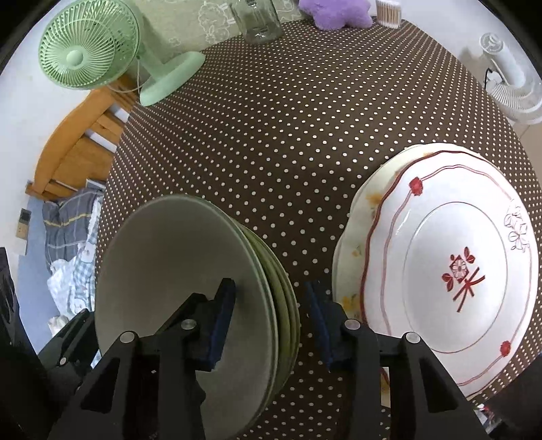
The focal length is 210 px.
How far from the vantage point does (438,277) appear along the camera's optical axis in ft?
0.35

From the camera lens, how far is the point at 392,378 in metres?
0.06

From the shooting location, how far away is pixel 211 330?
74 mm

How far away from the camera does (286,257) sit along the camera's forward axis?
0.17 m

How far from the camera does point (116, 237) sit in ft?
0.35

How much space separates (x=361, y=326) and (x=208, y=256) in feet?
0.29

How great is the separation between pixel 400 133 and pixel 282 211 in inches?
5.76

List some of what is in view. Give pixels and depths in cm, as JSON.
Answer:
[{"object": "dotted table", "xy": [287, 118], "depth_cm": 20.3}]

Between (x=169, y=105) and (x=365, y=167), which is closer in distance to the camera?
(x=365, y=167)

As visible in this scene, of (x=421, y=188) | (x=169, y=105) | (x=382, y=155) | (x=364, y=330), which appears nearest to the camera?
(x=364, y=330)

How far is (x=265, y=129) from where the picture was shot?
207 millimetres

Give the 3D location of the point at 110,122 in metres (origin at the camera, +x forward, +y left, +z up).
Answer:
(0.440, 0.493, 0.337)

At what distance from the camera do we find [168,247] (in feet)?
0.39

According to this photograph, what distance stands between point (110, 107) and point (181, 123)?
424 millimetres

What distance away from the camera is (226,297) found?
98 mm

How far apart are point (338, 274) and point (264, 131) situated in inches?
6.57

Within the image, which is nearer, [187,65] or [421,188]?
[421,188]

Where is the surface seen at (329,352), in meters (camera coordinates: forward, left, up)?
(0.066, -0.022, -0.045)
